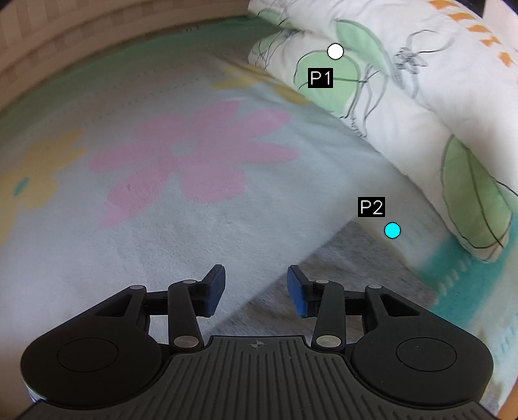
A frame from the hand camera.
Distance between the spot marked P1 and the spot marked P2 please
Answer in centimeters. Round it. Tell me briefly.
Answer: Just about 27 cm.
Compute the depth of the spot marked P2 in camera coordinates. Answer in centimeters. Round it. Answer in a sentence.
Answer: Its depth is about 25 cm.
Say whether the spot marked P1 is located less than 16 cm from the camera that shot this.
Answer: no
